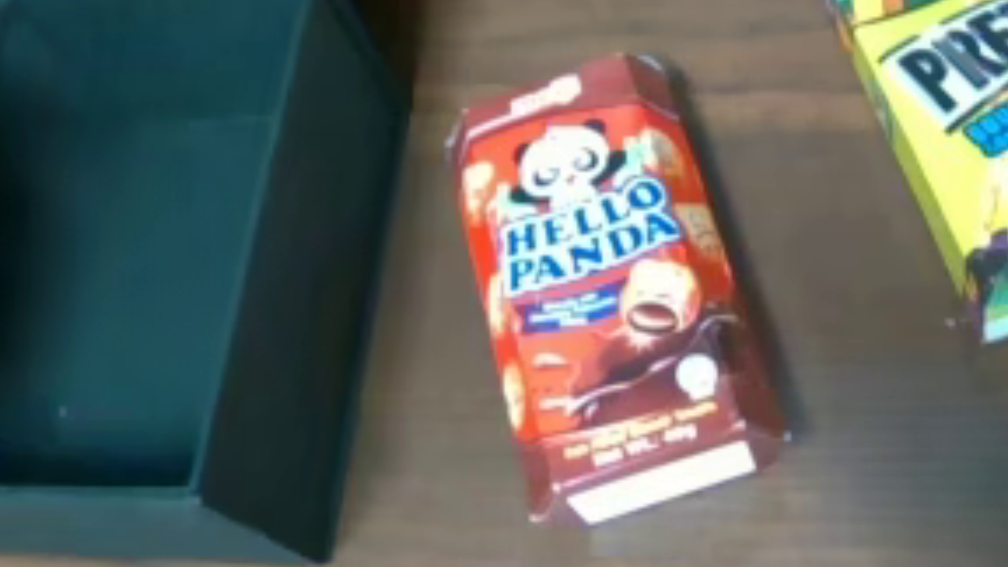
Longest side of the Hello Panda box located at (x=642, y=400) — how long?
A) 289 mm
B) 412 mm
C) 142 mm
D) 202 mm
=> C
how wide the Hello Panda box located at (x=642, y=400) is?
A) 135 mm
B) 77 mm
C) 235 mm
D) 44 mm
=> B
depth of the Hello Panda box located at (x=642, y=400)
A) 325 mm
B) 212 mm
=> A
